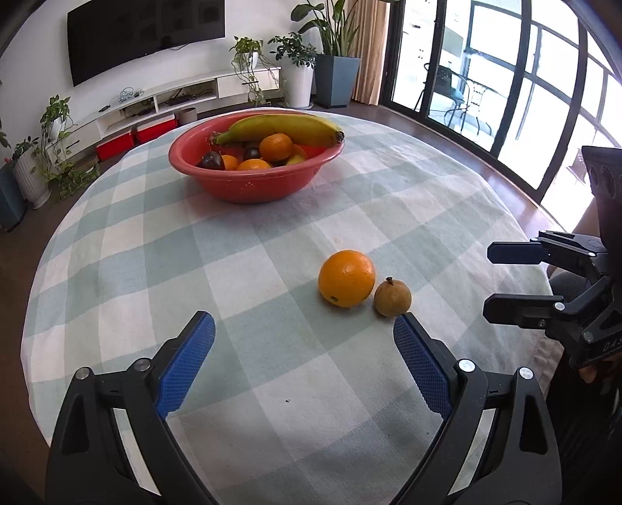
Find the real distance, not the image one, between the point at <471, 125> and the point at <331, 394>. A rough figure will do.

2.58 m.

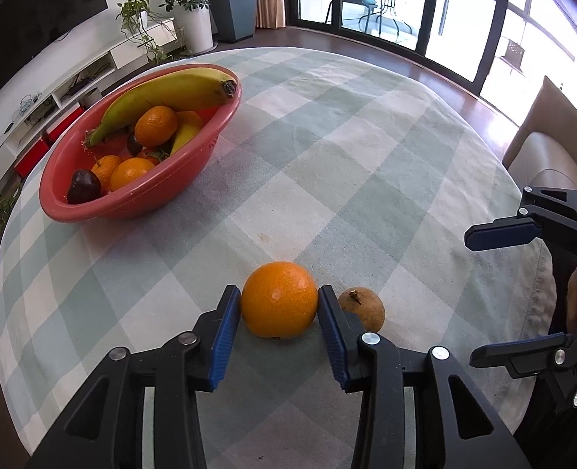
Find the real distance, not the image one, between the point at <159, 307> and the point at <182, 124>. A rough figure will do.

0.14 m.

